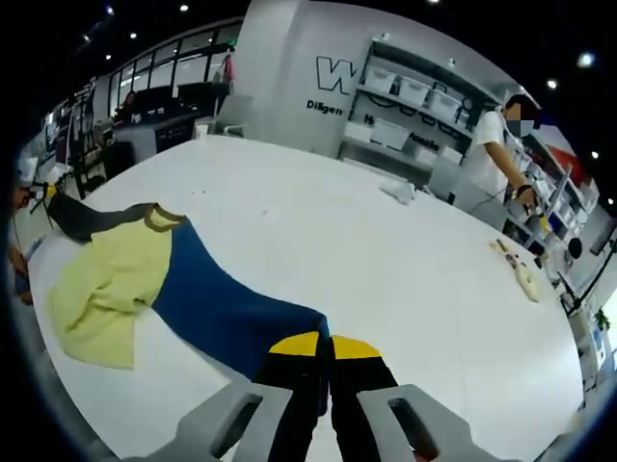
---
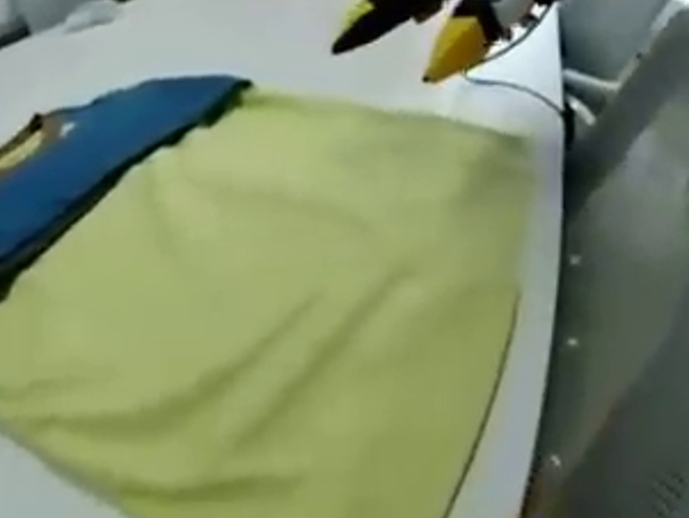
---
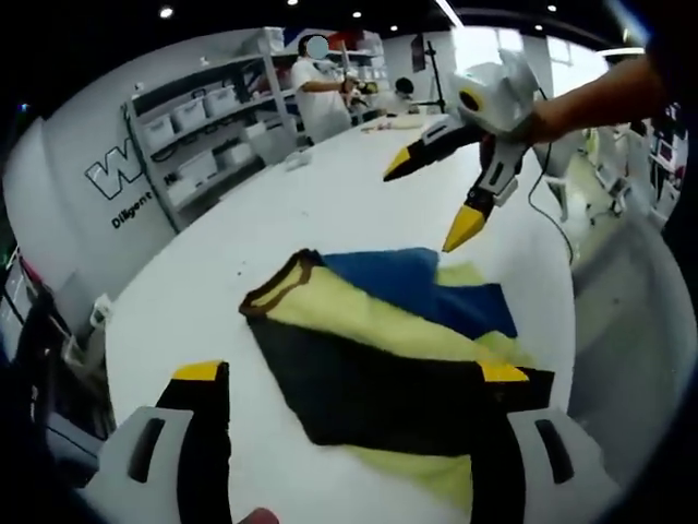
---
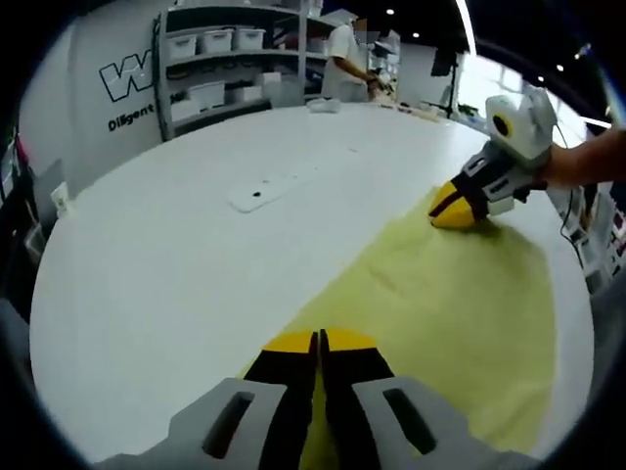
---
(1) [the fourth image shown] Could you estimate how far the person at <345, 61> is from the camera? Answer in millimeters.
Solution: 995
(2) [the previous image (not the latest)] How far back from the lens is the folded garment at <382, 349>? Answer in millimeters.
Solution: 236
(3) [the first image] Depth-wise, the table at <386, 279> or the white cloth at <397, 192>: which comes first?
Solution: table
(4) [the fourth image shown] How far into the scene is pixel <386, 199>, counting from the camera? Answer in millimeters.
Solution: 248
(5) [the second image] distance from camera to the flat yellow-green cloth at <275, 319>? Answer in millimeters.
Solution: 207
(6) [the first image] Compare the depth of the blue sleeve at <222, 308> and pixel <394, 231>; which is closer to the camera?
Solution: blue sleeve at <222, 308>
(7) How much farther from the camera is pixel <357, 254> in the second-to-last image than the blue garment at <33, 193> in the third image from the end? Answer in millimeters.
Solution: 97
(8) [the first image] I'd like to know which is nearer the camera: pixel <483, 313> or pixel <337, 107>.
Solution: pixel <483, 313>
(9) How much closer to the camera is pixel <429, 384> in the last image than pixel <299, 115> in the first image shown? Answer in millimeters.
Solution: 2172
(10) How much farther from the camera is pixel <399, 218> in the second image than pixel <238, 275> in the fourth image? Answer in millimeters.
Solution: 115
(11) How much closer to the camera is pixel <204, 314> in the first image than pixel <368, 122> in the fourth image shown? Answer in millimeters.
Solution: 398
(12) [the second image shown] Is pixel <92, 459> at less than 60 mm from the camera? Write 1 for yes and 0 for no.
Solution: 0
